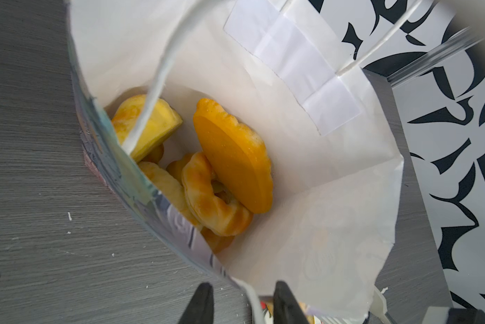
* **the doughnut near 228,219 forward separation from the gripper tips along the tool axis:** 0.13 m
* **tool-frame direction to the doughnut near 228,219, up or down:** down
